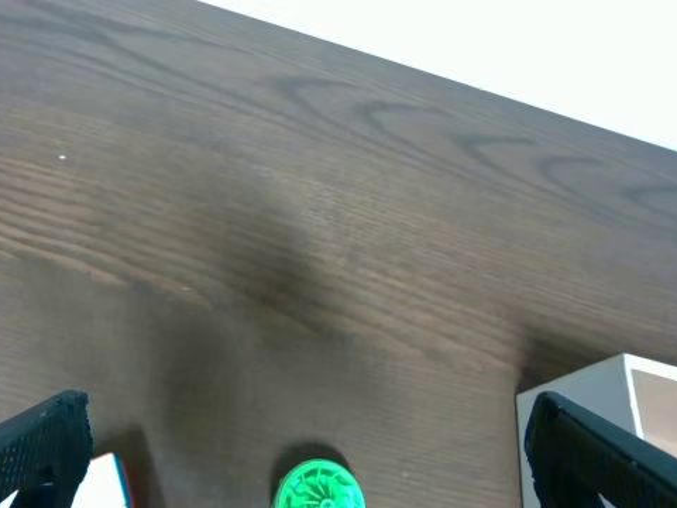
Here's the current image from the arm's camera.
**The round green toy sideways from the fingers: how far? I need it in meters.**
right by 0.010 metres

**To center the gripper's aim on the round green toy, which vertical direction in the camera picture?
A. down
B. up**
A

**Project the fingertip-to-round green toy vector onto the approach axis: how long is it?
A. 0.104 metres
B. 0.222 metres**
A

